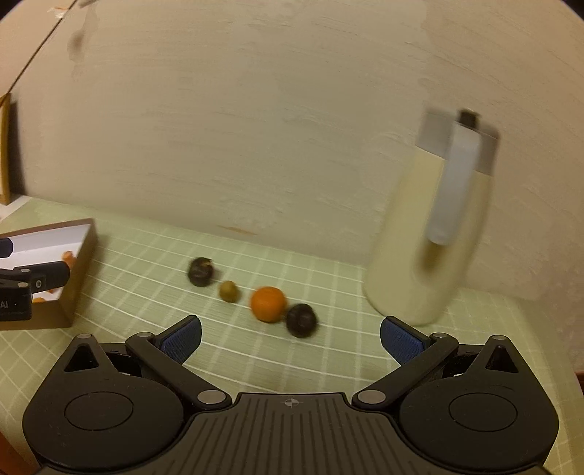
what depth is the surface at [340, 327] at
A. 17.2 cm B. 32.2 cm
B

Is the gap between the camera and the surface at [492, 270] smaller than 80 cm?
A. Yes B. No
A

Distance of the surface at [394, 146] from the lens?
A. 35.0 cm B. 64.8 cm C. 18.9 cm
A

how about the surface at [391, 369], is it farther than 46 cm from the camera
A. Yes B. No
B

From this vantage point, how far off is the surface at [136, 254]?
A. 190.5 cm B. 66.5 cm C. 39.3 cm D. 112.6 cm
C

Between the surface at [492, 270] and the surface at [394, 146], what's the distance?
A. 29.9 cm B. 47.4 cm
A

